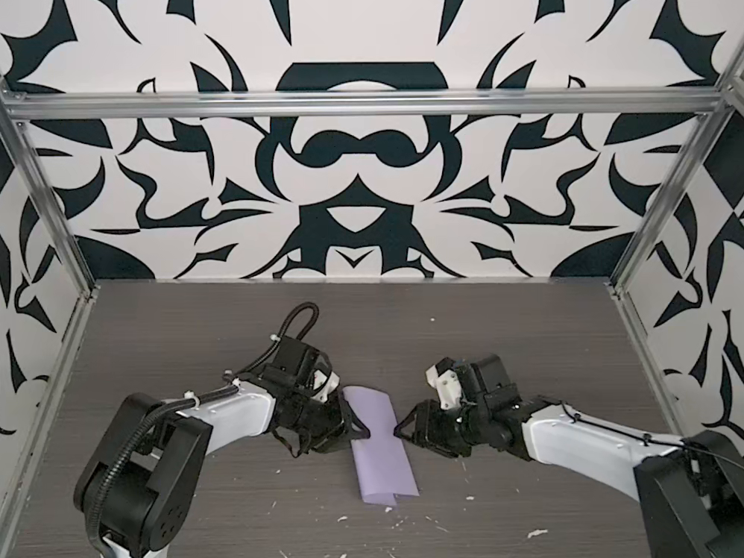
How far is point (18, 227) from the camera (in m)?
1.041
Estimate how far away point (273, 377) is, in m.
0.809
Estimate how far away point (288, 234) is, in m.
1.196
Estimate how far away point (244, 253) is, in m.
1.235
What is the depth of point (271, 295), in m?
1.286
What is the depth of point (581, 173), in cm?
109.3
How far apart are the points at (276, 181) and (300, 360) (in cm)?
44.6
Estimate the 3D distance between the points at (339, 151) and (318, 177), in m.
0.064
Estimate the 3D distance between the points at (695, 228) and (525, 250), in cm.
31.2
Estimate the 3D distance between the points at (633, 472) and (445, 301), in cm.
79.9
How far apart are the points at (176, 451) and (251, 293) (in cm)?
77.4
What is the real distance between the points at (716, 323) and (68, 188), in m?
1.224
